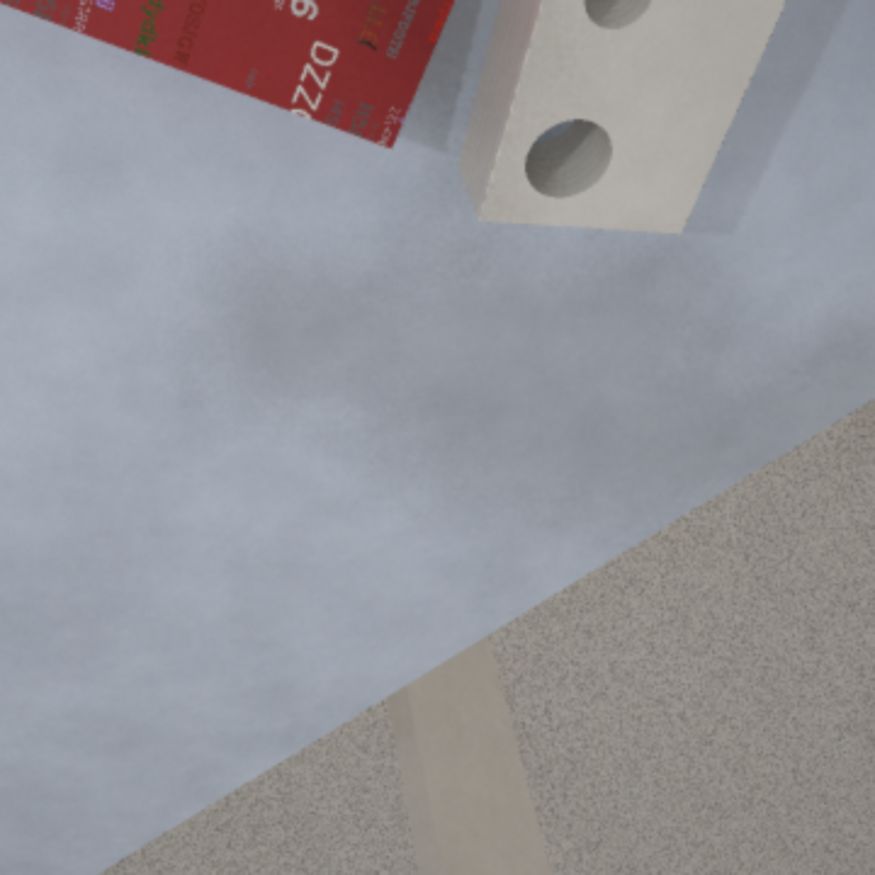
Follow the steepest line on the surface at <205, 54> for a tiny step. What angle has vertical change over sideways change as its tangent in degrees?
15

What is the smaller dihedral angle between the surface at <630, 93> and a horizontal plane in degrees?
0

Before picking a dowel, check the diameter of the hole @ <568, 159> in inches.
1.1

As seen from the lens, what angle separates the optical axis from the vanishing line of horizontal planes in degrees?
41

